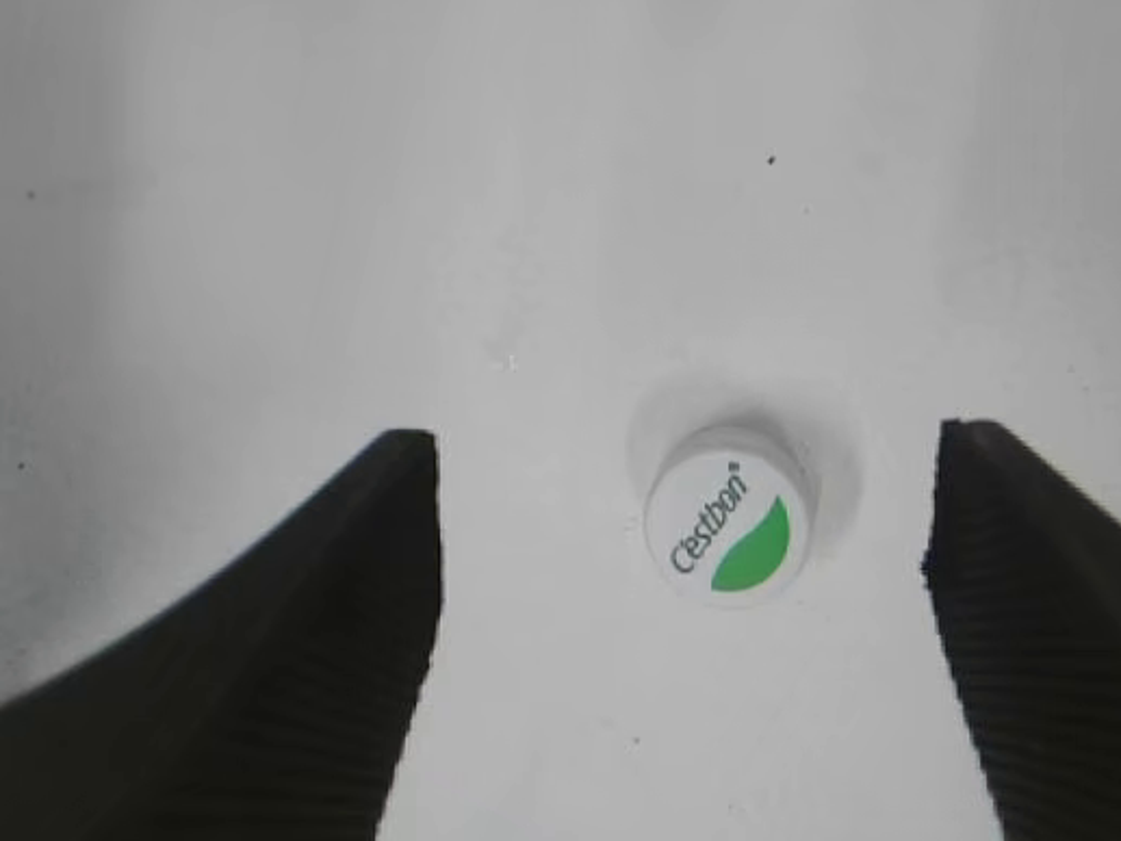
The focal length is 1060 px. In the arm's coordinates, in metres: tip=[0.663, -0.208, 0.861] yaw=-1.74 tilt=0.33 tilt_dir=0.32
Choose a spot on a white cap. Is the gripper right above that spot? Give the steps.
White cap: pixel (729, 506)
Spot straight below the gripper: (757, 341)
Error right in the image ≈ -0.005 m
Error up in the image ≈ -0.033 m
Image right, in the arm's axes = (cos(yaw), sin(yaw)) = (cos(-1.74), sin(-1.74)) = (-0.168, -0.986)
Image up, in the arm's axes = (-sin(yaw), cos(yaw)) = (0.986, -0.168)
Move = error right × image right + error up × image up = -0.005 × (-0.168, -0.986) + (-0.033) × (0.986, -0.168) = (-0.032, 0.010) m
New position = tip + move = (0.663, -0.208) + (-0.032, 0.010) = (0.631, -0.198) m
Distance to move = √((-0.032)² + 0.010²) = 0.034 m
Lined up (within 0.02 m)? 0.034 ≥ 0.02, so no
